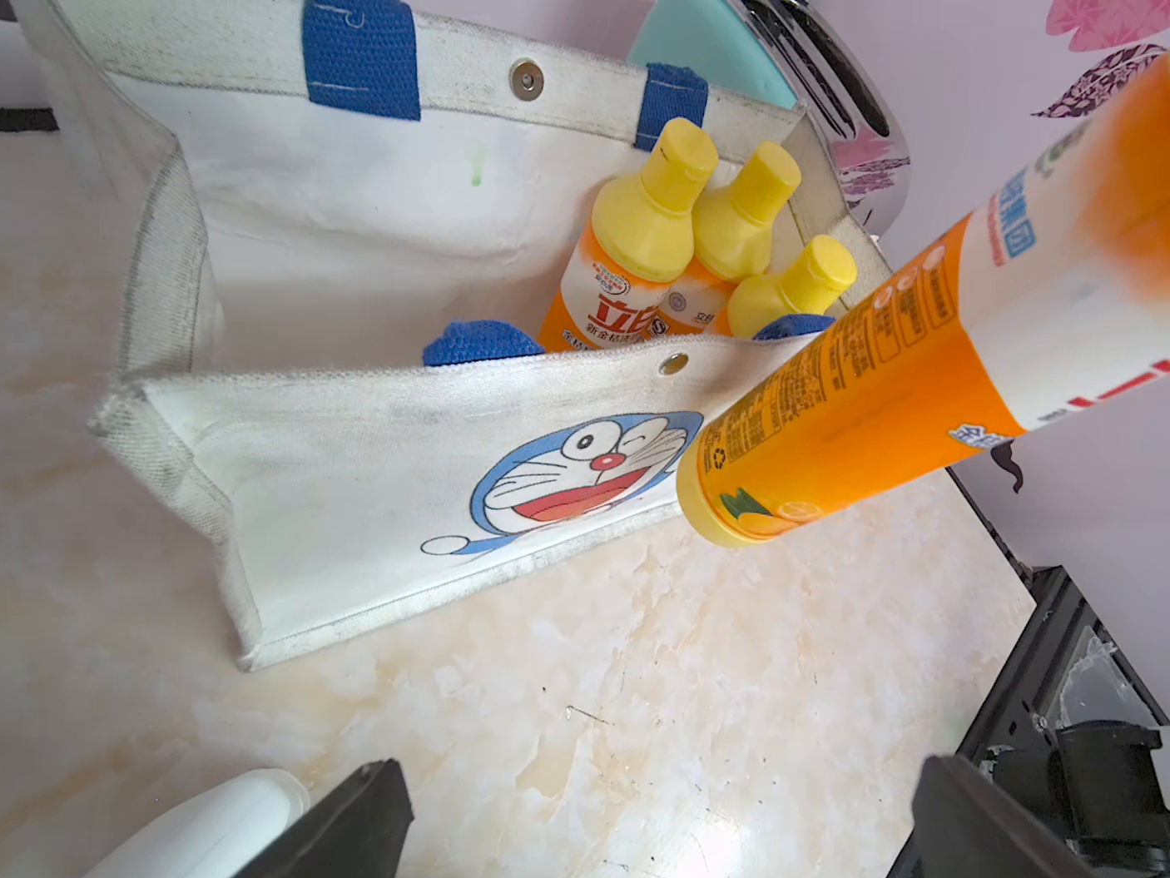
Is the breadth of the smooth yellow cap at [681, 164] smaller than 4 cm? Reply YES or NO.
YES
